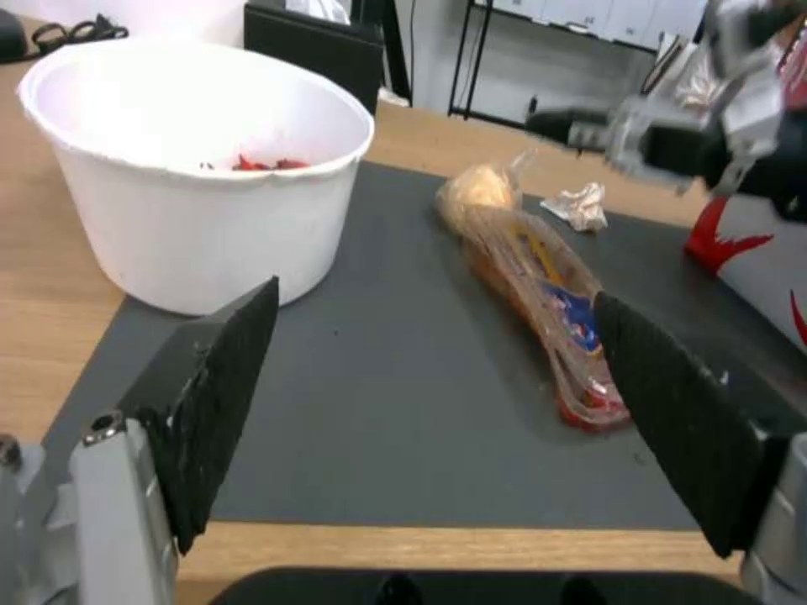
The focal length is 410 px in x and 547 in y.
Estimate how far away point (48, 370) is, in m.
0.230
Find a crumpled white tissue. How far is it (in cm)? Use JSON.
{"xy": [579, 205], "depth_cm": 52.7}
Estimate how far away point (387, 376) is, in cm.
28.4
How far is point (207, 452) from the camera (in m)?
0.088
